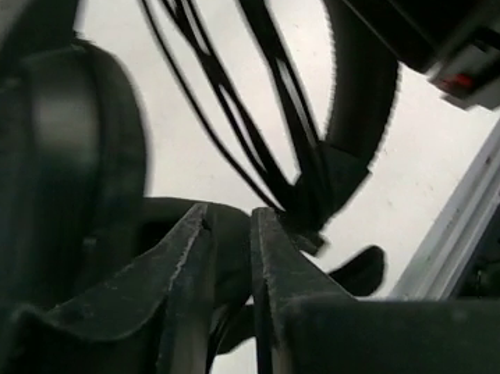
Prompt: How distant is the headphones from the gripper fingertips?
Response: Around 2.0in to the headphones.

